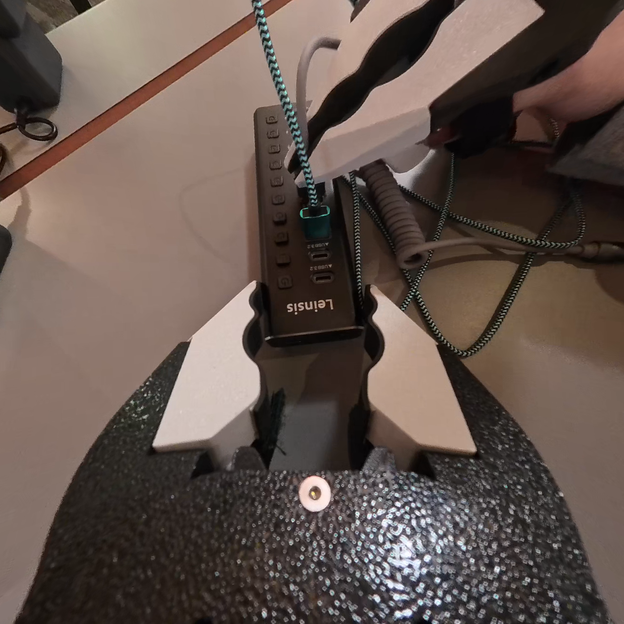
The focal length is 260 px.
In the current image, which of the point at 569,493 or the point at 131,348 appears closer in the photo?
the point at 569,493

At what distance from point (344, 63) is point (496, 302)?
5.67 inches

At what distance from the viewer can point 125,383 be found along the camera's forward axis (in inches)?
5.85

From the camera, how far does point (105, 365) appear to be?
0.501ft

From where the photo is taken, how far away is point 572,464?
0.123 meters

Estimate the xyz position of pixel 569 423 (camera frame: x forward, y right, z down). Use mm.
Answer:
(129, 126, 55)

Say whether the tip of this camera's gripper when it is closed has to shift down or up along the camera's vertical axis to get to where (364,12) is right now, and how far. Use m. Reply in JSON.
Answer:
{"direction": "up", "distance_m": 0.116}

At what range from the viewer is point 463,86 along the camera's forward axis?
95mm

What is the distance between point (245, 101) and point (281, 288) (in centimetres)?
19.1

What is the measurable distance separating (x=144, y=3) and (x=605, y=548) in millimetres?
559

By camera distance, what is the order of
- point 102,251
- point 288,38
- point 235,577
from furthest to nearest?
point 288,38, point 102,251, point 235,577

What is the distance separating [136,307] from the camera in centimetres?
16.4

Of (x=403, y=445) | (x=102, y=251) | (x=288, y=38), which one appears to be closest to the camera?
(x=403, y=445)

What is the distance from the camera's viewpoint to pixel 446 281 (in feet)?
0.516

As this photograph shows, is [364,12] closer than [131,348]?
Yes

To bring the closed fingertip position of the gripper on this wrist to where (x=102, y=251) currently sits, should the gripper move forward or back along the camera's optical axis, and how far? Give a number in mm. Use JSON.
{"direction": "forward", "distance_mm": 28}

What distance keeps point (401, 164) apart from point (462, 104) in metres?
0.045

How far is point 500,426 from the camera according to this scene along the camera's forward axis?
2.60 inches

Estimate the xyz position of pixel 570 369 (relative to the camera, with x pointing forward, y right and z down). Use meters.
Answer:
(0.137, 0.135, 0.030)

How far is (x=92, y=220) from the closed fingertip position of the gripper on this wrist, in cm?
17.0

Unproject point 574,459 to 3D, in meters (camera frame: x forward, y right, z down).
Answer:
(0.123, 0.124, 0.070)

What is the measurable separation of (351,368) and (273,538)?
0.104 m

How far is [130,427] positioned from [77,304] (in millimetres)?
151

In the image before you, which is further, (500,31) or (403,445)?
(500,31)

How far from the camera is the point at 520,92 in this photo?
11.3 cm

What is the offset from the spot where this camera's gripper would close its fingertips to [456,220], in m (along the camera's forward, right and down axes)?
(0.018, 0.093, -0.044)

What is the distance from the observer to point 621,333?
0.462 ft
